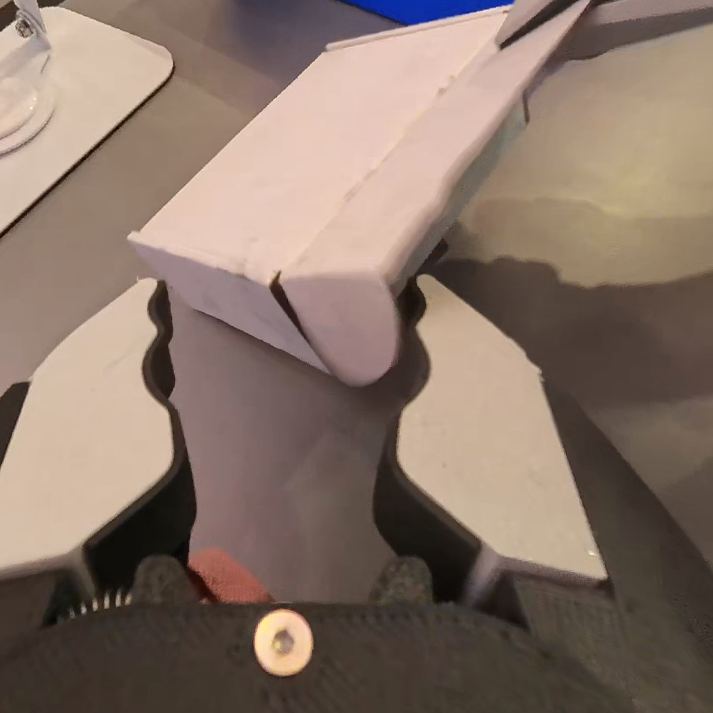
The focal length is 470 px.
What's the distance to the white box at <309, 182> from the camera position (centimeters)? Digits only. 15.1
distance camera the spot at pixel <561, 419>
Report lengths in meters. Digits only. 0.088
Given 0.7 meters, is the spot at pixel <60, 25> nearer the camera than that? yep
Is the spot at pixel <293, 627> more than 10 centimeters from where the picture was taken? nope
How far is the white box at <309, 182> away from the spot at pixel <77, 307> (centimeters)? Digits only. 16.5
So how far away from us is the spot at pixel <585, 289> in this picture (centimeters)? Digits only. 24.3
